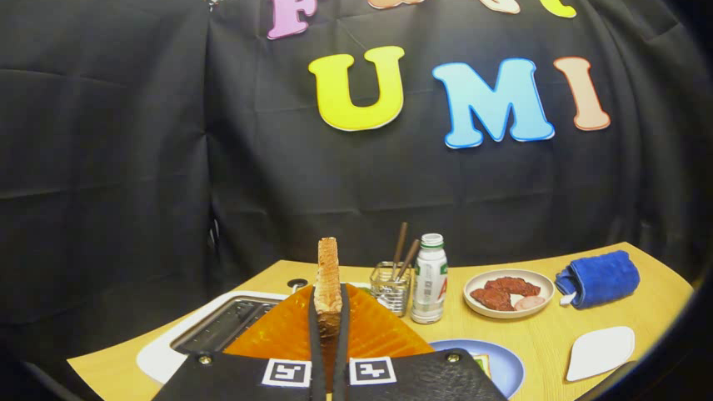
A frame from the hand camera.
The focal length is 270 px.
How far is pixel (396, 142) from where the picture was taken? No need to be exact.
81 cm

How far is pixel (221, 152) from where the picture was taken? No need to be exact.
93 cm

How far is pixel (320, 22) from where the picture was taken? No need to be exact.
81 cm

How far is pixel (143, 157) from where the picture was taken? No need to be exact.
68 cm

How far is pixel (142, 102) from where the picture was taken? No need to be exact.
65 cm

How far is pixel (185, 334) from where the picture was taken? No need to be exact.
22 cm

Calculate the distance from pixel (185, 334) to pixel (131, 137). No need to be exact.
77 cm

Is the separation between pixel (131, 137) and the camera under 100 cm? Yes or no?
yes

